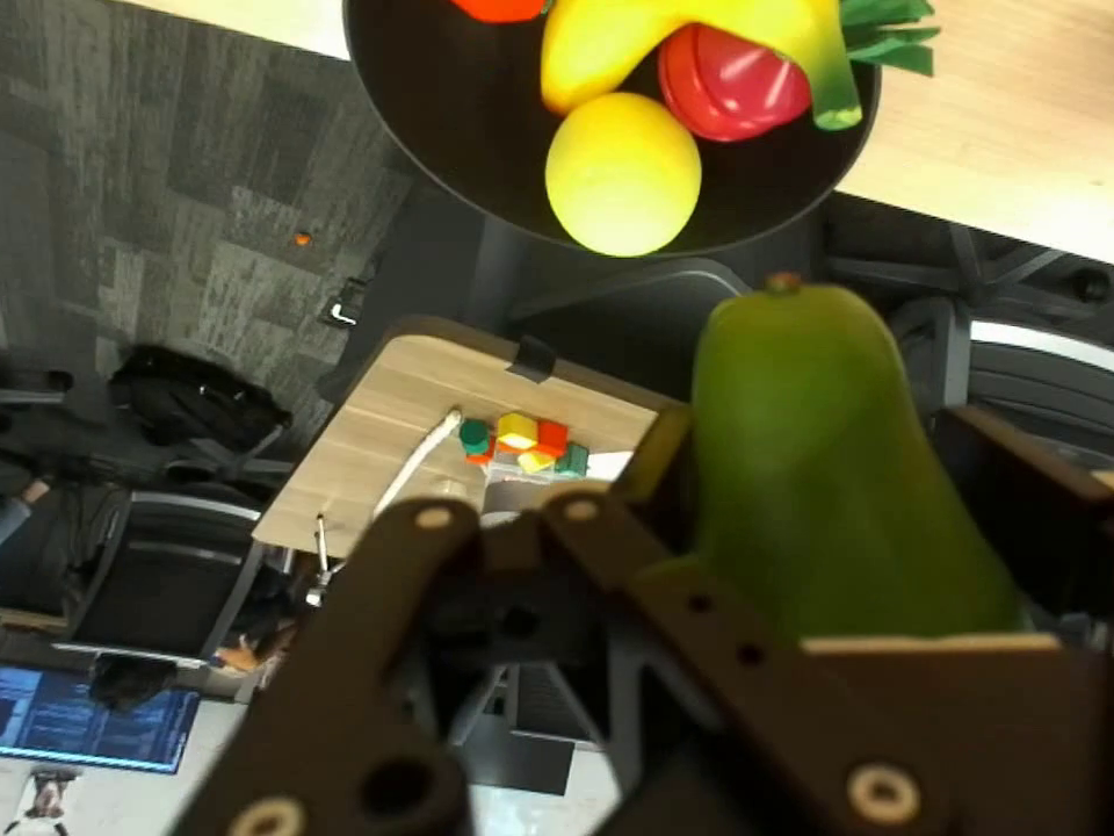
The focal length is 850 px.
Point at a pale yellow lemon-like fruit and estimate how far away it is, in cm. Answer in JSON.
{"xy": [626, 158], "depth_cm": 30.3}
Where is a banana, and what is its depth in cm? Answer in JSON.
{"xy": [610, 48], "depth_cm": 28.1}
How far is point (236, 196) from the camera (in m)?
1.585
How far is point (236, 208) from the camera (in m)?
1.610
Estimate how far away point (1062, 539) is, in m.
0.129
